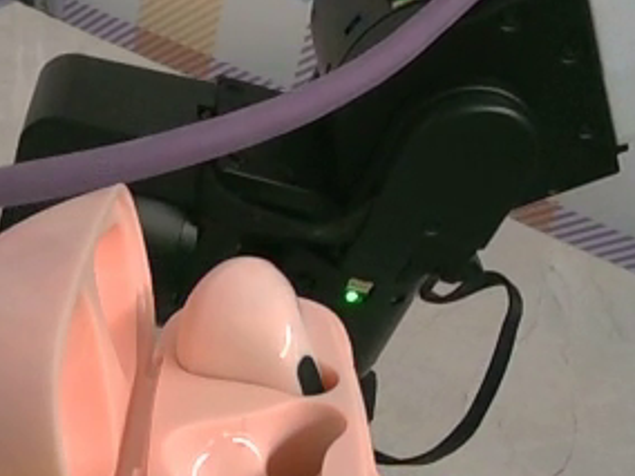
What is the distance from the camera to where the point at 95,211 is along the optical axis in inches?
3.36

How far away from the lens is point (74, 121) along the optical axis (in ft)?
0.699

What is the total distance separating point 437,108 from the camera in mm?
196

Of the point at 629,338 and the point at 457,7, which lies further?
the point at 629,338

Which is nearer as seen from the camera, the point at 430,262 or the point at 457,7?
the point at 457,7

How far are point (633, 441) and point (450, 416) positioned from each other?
0.383 feet

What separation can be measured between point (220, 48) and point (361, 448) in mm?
795

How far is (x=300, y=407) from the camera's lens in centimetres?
8.2

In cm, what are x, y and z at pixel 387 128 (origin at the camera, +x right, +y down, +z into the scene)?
(1.6, -2.6, 20.7)

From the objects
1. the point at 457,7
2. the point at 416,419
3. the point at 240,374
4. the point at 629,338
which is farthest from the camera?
the point at 629,338

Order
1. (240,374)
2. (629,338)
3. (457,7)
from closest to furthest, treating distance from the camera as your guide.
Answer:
(240,374) < (457,7) < (629,338)

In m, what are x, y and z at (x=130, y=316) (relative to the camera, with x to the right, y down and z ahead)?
(-0.019, 0.008, 0.087)

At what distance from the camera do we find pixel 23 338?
0.066m

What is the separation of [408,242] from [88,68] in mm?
98

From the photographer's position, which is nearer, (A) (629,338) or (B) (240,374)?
(B) (240,374)

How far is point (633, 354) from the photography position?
0.618 m

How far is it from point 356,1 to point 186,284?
89mm

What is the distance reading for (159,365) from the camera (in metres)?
0.087

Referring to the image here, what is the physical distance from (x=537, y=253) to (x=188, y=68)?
1.286 ft

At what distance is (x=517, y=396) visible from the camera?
1.829 feet

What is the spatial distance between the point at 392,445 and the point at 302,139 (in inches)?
11.85

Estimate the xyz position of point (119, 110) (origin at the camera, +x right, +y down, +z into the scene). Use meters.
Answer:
(-0.051, -0.033, 0.222)

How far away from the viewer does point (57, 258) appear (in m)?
0.075
